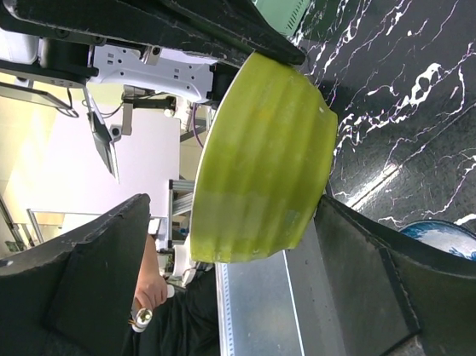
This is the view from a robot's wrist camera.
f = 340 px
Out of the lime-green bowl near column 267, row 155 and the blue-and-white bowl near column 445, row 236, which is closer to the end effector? lime-green bowl
